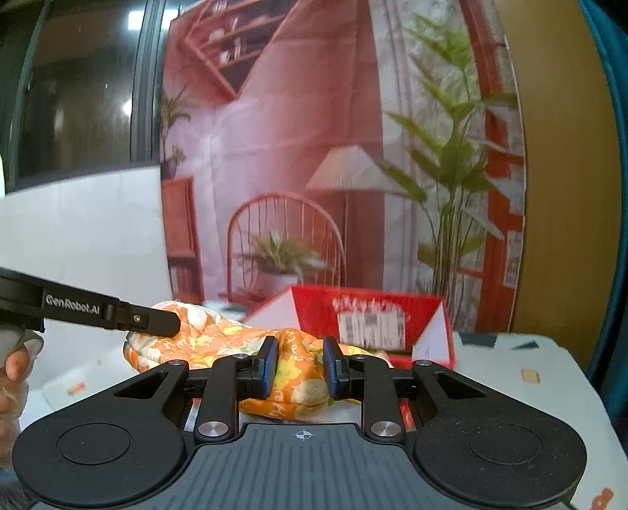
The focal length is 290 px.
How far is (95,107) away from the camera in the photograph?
107.2cm

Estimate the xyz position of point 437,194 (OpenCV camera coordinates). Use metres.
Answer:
(0.358, -0.209, 0.696)

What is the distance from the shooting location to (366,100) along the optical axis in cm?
69.6

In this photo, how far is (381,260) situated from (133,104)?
4.803 ft

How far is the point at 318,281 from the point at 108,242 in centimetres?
97.5

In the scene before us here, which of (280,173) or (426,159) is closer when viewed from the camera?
(426,159)

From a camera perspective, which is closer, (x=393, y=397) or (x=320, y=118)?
(x=393, y=397)

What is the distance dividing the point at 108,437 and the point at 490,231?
830 millimetres

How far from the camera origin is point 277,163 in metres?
0.853

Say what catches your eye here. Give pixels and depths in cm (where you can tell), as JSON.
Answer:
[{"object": "backdrop", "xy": [314, 157], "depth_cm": 80.4}, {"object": "open red box", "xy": [369, 310], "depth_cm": 55.5}, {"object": "soft orange cloth", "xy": [220, 337]}]

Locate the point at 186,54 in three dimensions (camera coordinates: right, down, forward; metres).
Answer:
(-0.466, -0.887, 0.871)

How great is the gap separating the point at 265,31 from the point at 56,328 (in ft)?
4.659

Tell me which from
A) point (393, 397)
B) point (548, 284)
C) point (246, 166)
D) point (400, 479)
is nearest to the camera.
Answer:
point (400, 479)

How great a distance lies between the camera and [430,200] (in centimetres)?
70.9

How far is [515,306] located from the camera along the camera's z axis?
2.182 ft

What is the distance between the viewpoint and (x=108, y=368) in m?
0.515

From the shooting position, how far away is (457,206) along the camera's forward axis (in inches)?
26.82

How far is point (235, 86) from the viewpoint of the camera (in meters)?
0.833
